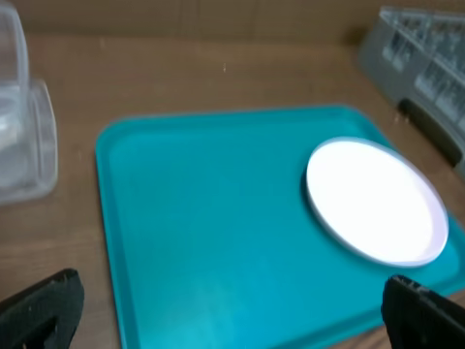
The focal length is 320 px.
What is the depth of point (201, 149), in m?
0.41
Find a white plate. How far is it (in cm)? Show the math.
Location: (374, 199)
Edges: (311, 156), (442, 249)
Apparent span = √((442 − 311)² + (249 − 156)²) = 161 px
Actual span ≈ 18.9 cm
Distance from the camera = focal length × actual span / apparent span = 320 × 18.9 / 161 = 37.6 cm
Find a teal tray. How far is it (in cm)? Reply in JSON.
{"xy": [234, 276], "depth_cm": 30.9}
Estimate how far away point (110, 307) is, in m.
0.27
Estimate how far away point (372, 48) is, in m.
0.62
